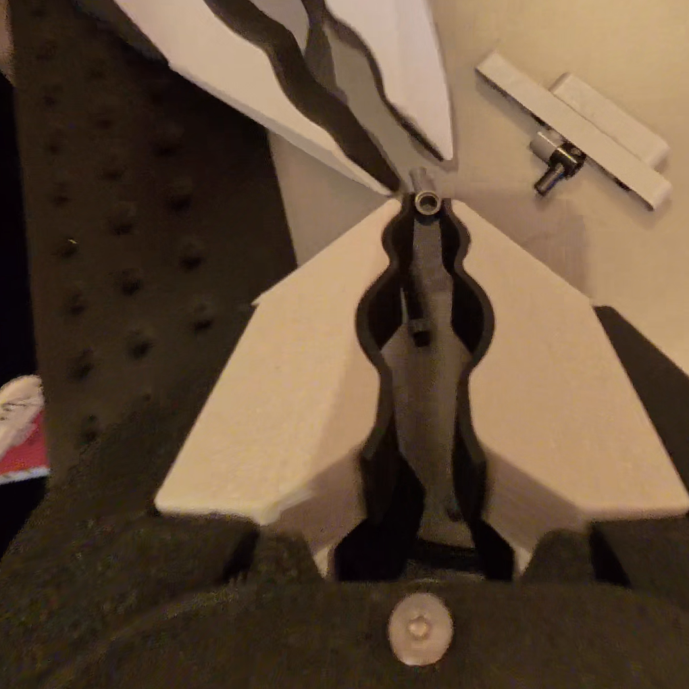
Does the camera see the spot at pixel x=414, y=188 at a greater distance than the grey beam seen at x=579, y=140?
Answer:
yes
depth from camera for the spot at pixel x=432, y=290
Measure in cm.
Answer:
Its depth is about 16.7 centimetres.
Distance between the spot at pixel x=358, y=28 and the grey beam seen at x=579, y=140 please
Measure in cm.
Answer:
Around 7.1 centimetres.
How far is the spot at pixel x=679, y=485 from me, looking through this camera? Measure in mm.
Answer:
Its depth is about 64 millimetres.
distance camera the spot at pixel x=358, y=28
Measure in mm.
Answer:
The depth is 115 millimetres.
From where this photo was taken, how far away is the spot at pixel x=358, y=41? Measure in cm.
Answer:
18.2 centimetres from the camera.
